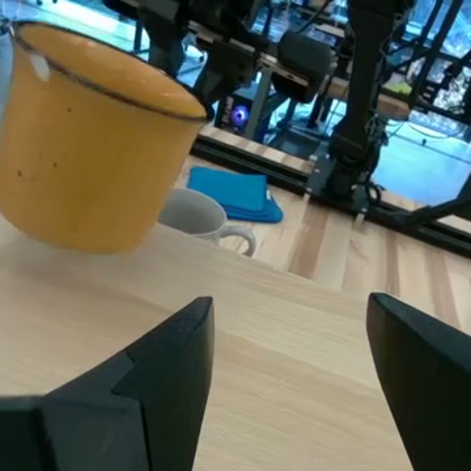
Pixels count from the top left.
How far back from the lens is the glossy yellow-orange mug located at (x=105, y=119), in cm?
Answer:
20.8 cm
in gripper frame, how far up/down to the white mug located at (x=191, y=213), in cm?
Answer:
down by 9.6 cm
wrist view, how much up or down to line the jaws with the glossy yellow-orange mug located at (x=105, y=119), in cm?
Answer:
up by 4.0 cm
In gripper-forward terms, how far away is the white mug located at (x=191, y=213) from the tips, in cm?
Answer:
41.8 cm
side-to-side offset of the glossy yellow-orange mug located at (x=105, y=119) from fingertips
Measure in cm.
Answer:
left by 8.2 cm
